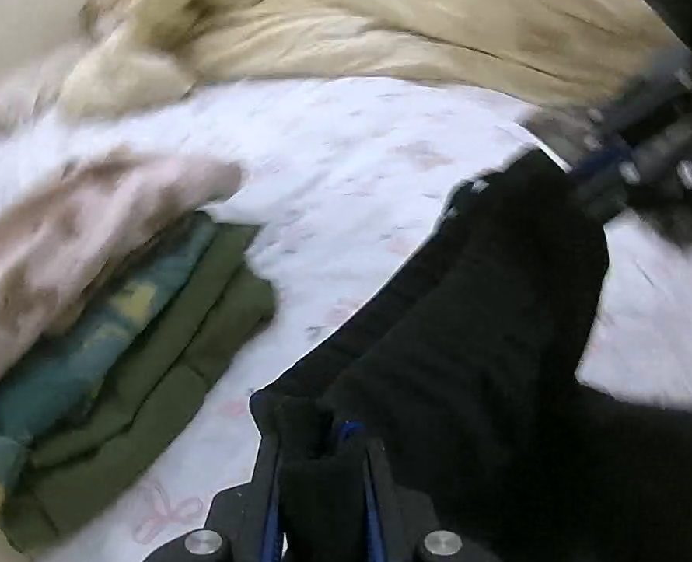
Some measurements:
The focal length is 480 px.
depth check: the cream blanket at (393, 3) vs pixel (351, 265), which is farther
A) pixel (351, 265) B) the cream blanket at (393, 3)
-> B)
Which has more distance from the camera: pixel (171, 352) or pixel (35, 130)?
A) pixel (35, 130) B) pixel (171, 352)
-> A)
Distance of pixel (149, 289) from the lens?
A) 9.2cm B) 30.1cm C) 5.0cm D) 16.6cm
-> B)
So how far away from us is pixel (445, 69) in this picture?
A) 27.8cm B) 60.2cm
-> B)
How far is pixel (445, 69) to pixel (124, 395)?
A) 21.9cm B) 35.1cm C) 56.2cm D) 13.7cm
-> C)
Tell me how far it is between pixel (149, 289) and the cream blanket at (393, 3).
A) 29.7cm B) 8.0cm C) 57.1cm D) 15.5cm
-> C)
